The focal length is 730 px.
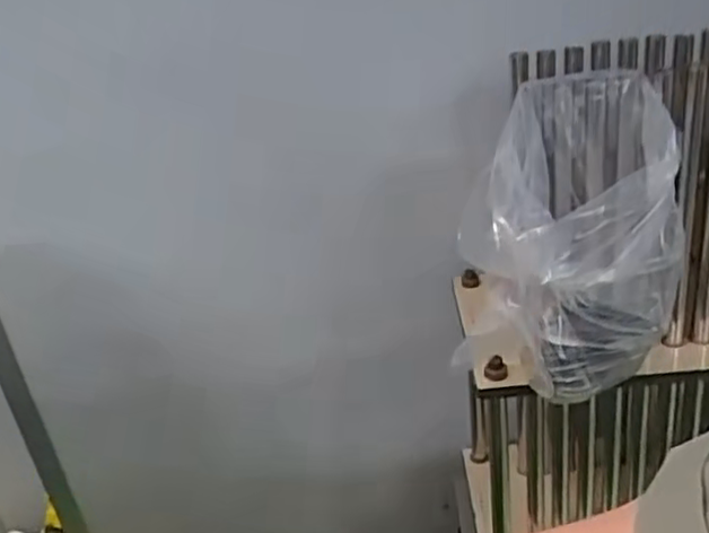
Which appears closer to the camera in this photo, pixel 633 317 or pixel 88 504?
pixel 633 317

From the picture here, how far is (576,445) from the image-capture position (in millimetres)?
879

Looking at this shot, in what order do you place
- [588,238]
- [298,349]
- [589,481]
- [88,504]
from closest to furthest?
1. [588,238]
2. [589,481]
3. [298,349]
4. [88,504]

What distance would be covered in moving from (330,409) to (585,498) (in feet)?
1.346

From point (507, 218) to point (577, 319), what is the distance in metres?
0.117

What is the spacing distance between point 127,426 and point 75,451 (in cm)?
9.5

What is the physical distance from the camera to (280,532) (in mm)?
1256

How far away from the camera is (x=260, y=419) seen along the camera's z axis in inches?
45.08

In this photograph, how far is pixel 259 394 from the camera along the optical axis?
113.0 cm

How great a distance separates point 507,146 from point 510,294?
6.01 inches

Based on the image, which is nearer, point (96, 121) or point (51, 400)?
point (96, 121)

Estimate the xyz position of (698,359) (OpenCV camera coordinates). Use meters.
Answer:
(0.376, 0.102, 0.796)

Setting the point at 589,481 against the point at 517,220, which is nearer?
the point at 517,220

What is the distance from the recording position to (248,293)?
981 mm

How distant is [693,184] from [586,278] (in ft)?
0.501

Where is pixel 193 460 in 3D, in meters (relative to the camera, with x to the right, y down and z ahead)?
(-0.261, 0.314, 1.179)

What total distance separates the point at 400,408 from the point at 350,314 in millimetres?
223

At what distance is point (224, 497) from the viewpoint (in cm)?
121.8

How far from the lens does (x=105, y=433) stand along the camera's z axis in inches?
44.76

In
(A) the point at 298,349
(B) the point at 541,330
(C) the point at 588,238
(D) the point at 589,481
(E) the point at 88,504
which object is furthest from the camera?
(E) the point at 88,504

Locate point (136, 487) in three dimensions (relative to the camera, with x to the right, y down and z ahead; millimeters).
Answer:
(-359, 363, 1195)

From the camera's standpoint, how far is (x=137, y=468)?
1175 millimetres

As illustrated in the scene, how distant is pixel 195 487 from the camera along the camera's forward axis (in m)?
1.202
